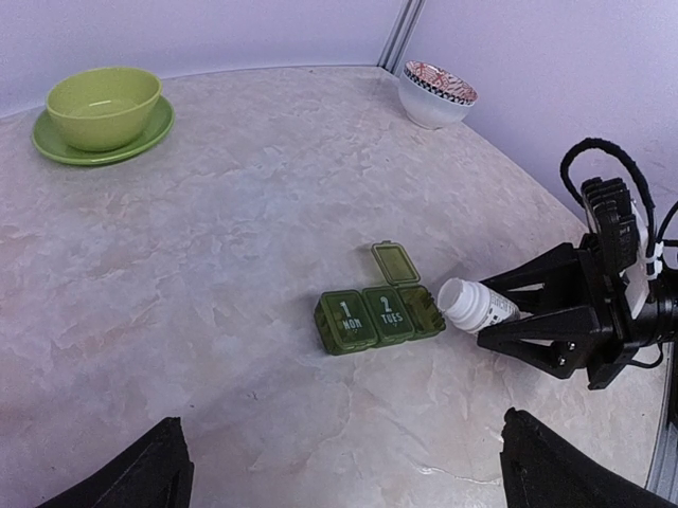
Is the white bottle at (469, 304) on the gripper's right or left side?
Right
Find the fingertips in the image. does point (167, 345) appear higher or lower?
Higher
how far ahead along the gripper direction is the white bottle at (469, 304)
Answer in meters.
Roughly 0.126 m
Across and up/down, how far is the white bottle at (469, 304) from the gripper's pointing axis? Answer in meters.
Right 0.081 m; down 0.041 m
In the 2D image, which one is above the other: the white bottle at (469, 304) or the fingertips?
The white bottle at (469, 304)
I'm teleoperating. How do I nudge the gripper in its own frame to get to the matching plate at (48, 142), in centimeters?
Left 27.4 cm; up 6.5 cm; forward 22.3 cm
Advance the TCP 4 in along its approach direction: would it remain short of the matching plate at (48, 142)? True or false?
True
